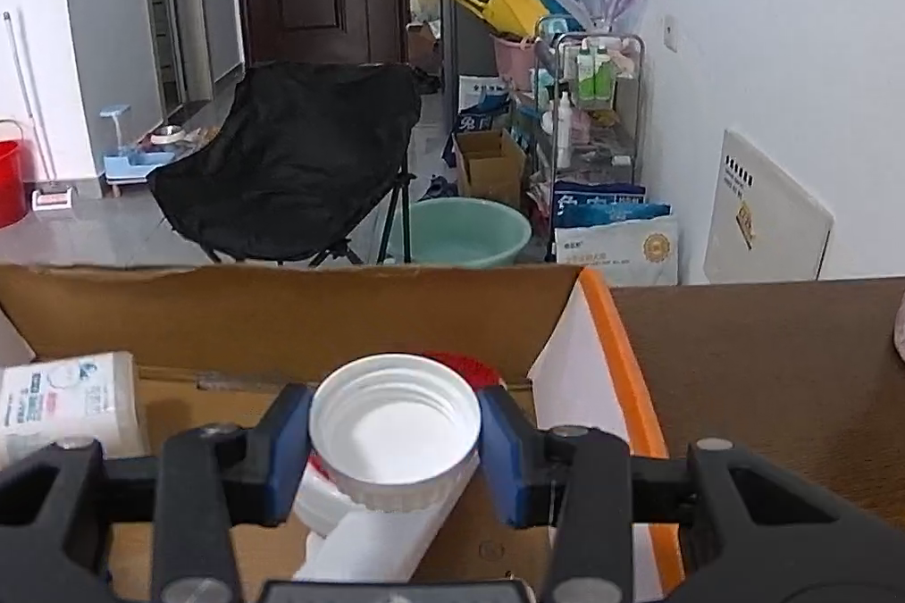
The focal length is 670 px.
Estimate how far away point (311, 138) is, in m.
1.57
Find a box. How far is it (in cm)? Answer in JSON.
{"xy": [490, 157], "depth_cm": 204.7}
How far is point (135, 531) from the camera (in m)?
0.24
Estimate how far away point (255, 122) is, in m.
1.61
